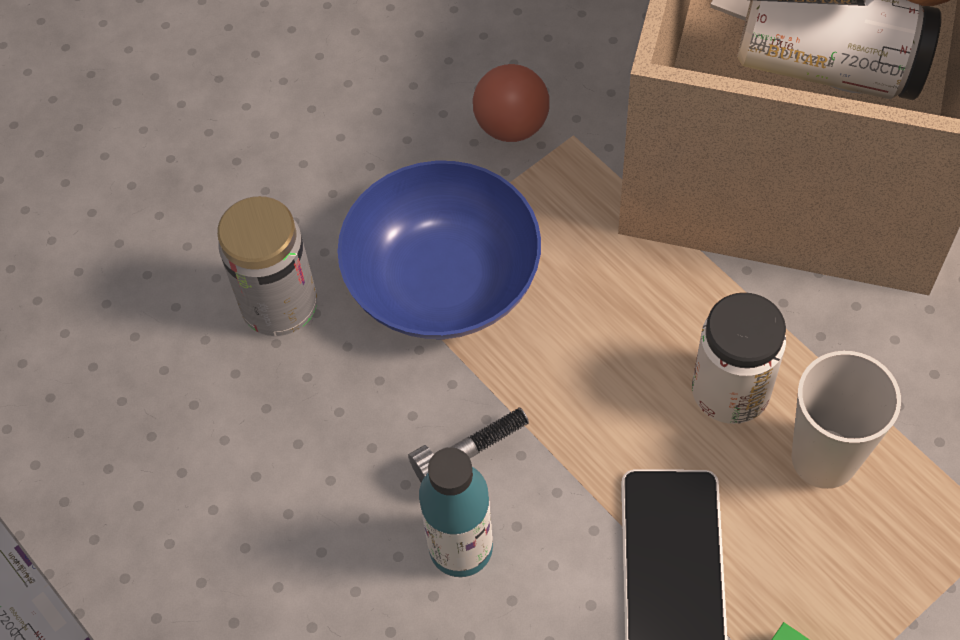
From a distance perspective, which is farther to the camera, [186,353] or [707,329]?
[186,353]

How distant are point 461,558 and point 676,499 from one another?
0.576 feet

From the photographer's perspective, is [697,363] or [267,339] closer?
[697,363]

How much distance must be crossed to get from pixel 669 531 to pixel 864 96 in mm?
449

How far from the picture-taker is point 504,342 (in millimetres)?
1263

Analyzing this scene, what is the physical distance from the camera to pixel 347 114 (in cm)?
137.8

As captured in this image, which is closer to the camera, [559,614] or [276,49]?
[559,614]

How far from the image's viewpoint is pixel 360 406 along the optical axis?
1241 mm

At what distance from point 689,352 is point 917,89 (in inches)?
11.17

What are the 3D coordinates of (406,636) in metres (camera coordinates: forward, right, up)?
(1.149, -0.055, -0.235)

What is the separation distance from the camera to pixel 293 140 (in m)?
1.37

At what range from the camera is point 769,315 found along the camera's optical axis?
44.89 inches

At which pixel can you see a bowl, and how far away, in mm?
(439, 249), 1303 mm

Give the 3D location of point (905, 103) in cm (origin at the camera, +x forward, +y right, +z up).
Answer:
(135.7, 37.3, 19.0)

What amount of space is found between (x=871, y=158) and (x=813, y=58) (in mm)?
158

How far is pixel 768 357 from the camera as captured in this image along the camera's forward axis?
112.7cm

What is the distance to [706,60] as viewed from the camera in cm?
138.8

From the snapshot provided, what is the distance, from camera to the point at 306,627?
3.790 ft
